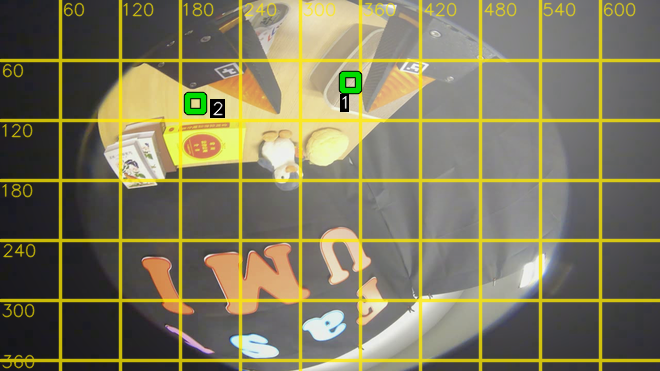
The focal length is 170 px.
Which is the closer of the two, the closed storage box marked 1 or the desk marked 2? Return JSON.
{"estimate": "closed storage box"}
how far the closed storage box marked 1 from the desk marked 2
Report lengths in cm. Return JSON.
{"estimate_cm": 39.4}
